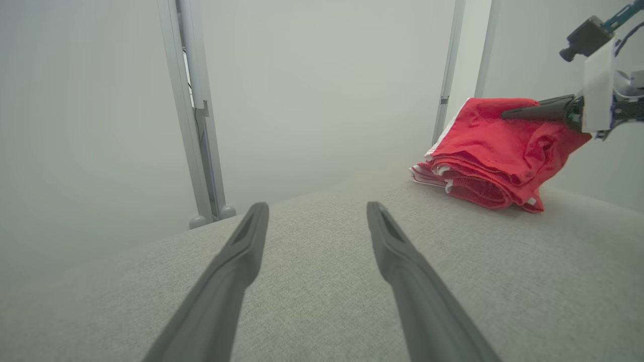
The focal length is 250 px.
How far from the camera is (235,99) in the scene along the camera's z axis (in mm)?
568

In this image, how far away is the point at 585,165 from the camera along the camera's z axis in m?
0.803

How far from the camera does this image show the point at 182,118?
51.0 centimetres

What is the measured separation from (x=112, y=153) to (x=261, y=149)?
308mm

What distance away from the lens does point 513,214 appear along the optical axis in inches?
12.89

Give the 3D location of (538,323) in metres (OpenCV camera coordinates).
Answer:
(0.155, 0.093, 0.171)

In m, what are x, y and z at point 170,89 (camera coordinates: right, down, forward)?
(-0.304, -0.210, 0.480)

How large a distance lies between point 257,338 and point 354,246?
0.405ft

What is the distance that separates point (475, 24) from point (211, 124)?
3.623 ft

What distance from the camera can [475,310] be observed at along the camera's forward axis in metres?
0.177

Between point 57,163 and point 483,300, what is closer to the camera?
point 483,300

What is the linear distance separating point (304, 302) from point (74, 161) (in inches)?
19.67

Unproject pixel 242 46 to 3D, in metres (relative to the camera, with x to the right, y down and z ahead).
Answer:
(-0.181, -0.332, 0.542)

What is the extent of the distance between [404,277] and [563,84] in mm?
1176

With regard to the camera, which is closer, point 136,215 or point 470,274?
point 470,274

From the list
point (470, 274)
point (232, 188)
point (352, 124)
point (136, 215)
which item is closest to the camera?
point (470, 274)

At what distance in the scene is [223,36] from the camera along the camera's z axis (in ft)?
1.684

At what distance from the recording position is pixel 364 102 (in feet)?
2.684

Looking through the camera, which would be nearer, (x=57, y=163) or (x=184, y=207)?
(x=57, y=163)

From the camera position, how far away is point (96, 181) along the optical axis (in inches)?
17.35

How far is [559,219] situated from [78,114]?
759 mm

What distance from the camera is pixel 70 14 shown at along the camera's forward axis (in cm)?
35.5

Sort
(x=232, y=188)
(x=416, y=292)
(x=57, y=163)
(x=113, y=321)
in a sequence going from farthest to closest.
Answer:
(x=232, y=188) > (x=57, y=163) > (x=113, y=321) > (x=416, y=292)
